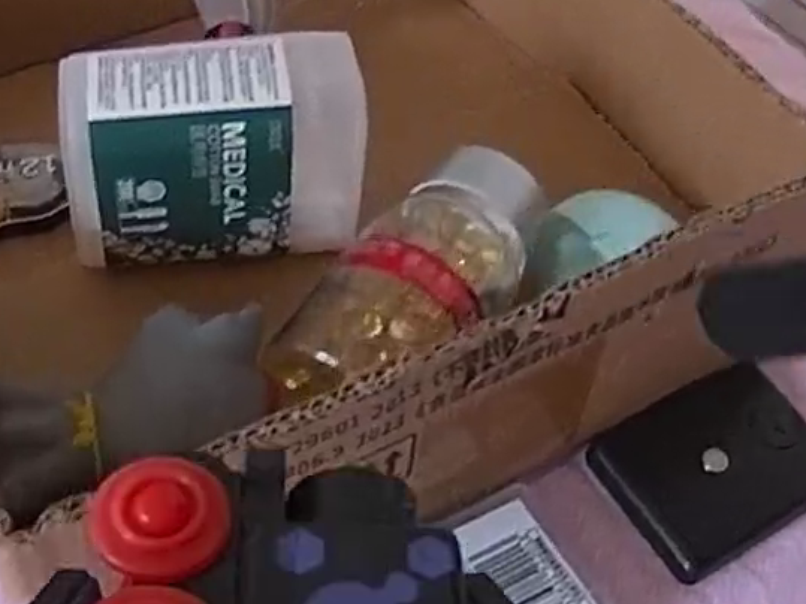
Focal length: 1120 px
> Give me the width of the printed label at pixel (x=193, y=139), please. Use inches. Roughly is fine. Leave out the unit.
2
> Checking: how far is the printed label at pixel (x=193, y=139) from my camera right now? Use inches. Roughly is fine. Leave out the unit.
12
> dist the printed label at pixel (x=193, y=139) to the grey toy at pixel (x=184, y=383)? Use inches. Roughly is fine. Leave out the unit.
3
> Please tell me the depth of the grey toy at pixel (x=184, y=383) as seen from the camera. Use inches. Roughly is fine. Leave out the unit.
10
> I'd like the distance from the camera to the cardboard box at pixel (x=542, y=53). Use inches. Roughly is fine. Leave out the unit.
16
